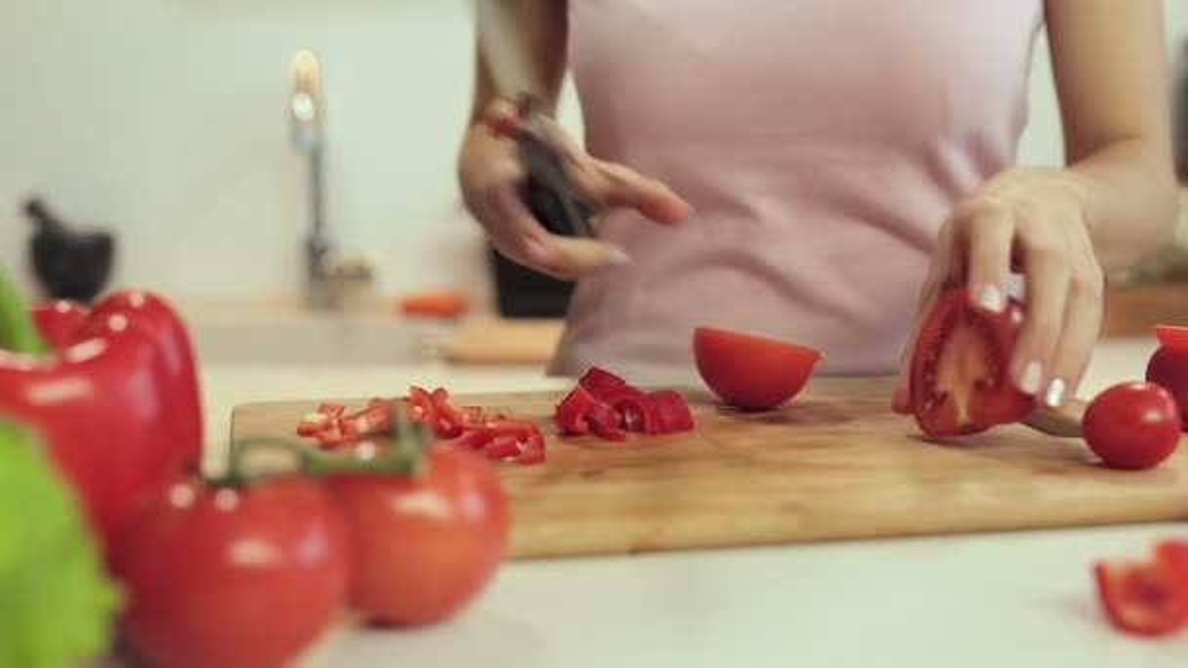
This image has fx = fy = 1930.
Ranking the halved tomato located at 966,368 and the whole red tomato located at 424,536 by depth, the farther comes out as the halved tomato.
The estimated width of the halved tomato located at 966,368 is 7 cm.
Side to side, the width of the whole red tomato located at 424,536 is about 7 cm.
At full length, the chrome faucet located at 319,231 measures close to 28 cm.
